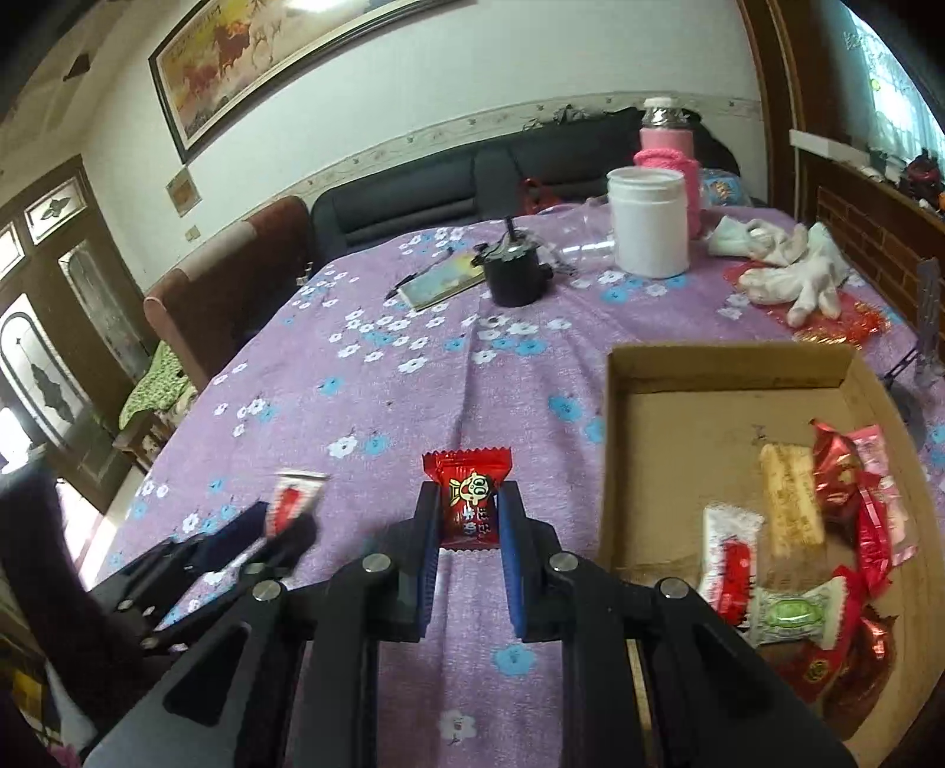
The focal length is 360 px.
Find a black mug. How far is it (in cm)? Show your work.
Pixel: (517, 275)
Endpoints: (498, 240), (533, 303)
Apparent size = √((533 - 498)² + (303 - 240)²) = 72 px
Real size ≈ 7.2 cm
Distance = focal length · real size / apparent size = 360 · 7.2 / 72 = 36.0 cm
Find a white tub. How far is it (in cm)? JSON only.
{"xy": [648, 222], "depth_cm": 28.9}
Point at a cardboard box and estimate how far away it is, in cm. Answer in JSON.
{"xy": [733, 364], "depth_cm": 19.2}
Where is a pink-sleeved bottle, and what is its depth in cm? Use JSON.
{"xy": [668, 154], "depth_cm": 30.2}
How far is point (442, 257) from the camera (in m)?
0.508
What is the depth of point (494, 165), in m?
1.168
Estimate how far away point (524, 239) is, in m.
0.338
